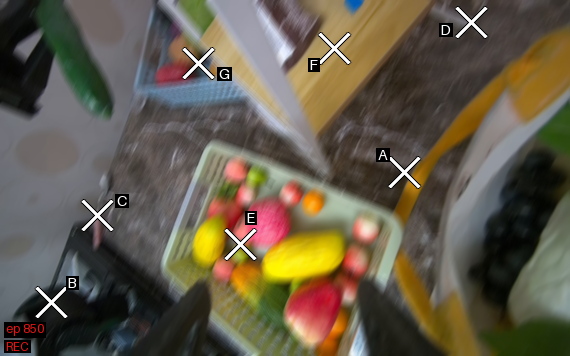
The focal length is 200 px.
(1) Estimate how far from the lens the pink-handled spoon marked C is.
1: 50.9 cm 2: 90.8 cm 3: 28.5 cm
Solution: 1
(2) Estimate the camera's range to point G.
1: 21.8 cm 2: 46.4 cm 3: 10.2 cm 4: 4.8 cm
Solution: 2
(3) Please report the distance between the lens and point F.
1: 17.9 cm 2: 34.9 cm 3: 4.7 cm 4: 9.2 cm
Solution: 1
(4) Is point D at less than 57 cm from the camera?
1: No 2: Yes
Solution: 2
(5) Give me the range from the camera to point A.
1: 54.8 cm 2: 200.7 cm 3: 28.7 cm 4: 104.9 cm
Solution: 3
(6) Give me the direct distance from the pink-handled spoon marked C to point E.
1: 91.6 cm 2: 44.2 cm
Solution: 2
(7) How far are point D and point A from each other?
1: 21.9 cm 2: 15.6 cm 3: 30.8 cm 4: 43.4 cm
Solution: 1
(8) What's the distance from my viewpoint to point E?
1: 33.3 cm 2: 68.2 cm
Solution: 1
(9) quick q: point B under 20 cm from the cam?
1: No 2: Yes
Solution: 1
